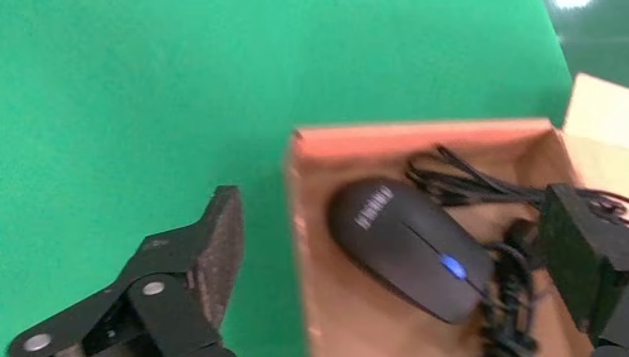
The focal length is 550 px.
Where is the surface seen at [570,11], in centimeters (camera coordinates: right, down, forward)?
(24.0, -15.6, 49.7)

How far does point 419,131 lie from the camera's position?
0.343 m

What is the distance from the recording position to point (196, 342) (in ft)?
0.302

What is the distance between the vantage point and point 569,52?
0.474 meters

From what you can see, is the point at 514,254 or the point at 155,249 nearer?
the point at 155,249

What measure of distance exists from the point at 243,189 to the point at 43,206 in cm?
11.2

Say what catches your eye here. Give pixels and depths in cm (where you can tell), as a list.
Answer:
- mouse [409,245]: 31.7 cm
- cord [509,304]

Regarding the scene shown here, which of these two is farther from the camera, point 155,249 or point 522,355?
point 522,355

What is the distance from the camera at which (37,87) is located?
13.79 inches

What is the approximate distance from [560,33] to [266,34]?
0.269 m

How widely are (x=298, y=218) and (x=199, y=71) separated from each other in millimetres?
124

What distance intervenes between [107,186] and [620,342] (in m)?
0.302

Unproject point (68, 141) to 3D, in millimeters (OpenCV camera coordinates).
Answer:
(-146, -22, 340)

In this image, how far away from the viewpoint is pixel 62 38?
36.8cm

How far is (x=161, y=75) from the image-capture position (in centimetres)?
37.2

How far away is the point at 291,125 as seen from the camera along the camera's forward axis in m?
0.375

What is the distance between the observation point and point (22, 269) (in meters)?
0.305

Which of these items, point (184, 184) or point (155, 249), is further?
point (184, 184)
